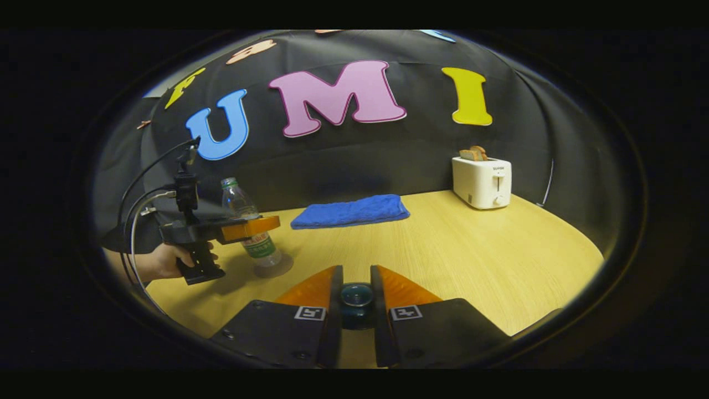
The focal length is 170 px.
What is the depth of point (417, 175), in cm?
52.5
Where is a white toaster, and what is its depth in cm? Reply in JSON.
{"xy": [481, 176], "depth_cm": 33.0}
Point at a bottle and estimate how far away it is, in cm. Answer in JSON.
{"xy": [237, 204], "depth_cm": 22.9}
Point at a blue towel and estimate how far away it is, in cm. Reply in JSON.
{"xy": [380, 208], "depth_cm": 48.4}
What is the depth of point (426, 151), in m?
0.464
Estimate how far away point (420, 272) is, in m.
0.252
